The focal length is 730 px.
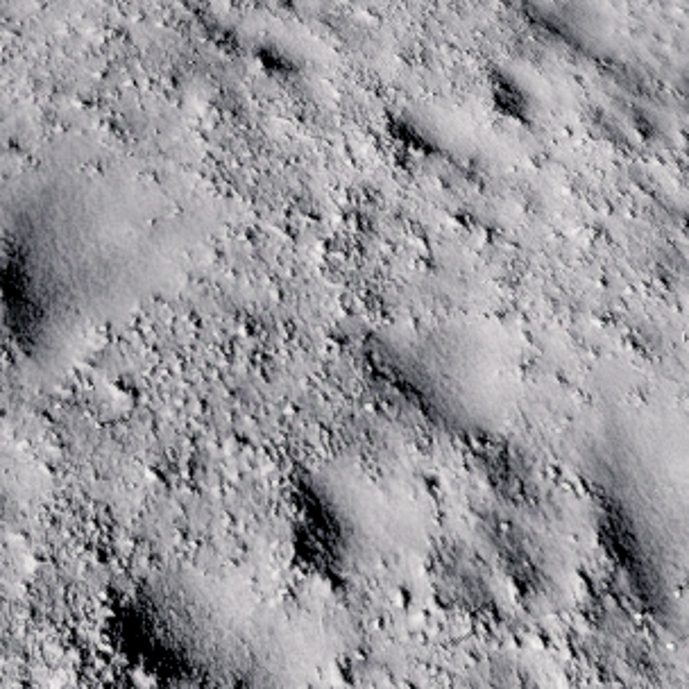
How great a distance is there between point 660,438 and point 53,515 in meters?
3.79

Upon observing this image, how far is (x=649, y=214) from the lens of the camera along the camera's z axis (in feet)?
18.8

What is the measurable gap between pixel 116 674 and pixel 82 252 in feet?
8.58

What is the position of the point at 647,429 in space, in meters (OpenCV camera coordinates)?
(2.08, 0.59, 4.77)

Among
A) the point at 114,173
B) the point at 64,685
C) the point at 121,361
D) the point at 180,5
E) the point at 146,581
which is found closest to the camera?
the point at 64,685

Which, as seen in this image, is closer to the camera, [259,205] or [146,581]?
[146,581]

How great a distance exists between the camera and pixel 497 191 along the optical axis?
224 inches

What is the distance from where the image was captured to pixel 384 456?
177 inches

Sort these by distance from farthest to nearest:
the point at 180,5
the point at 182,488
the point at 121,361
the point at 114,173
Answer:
the point at 180,5
the point at 114,173
the point at 121,361
the point at 182,488

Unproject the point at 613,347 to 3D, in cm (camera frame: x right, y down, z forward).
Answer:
(195, 3, 507)

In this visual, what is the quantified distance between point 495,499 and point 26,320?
10.1ft

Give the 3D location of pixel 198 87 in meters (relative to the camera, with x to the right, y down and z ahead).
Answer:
(-1.11, -2.01, 5.88)

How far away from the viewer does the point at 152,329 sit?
15.5 feet

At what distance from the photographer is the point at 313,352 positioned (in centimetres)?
481

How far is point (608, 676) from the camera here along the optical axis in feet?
13.0

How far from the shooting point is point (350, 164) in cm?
568

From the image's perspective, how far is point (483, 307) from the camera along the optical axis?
16.9 feet

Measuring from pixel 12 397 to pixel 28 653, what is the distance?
1423 mm

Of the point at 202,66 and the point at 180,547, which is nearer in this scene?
the point at 180,547

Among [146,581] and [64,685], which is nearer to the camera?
[64,685]

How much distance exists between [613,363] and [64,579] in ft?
12.1

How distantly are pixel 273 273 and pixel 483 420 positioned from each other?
1.76 meters

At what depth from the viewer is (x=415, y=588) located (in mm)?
4111
